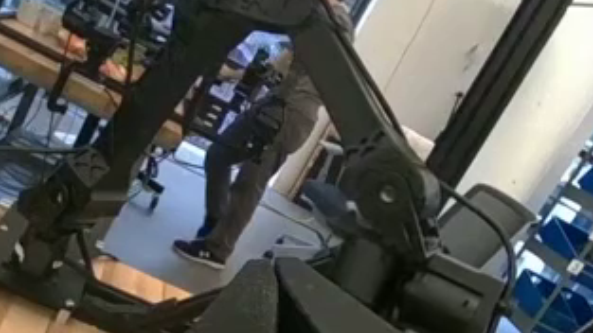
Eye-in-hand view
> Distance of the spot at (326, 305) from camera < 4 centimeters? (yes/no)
no
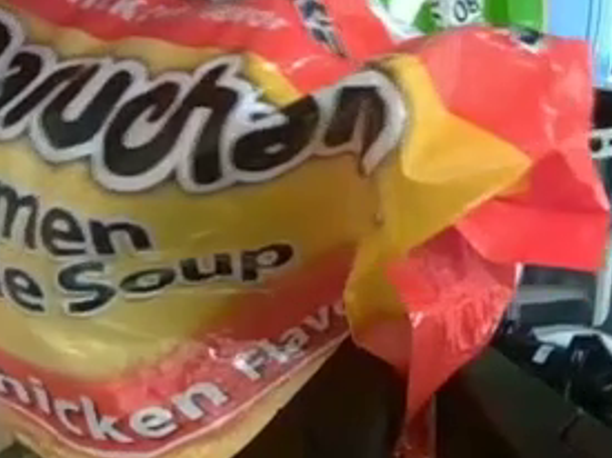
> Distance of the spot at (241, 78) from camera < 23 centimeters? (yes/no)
yes
